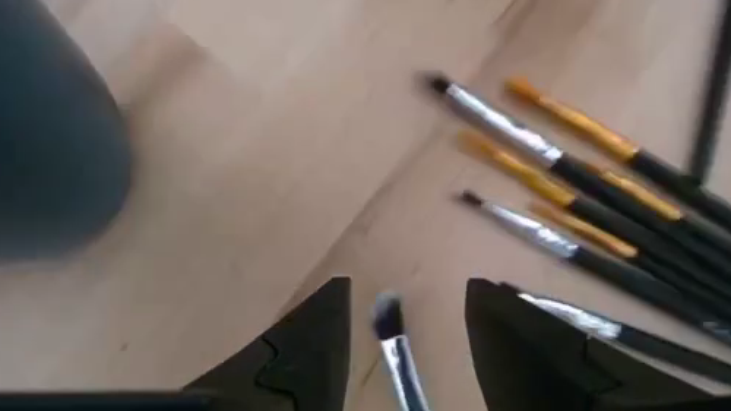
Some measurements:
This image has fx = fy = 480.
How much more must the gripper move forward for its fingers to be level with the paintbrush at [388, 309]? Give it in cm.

2.7 centimetres.

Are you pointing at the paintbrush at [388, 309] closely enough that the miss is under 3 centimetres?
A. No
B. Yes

B

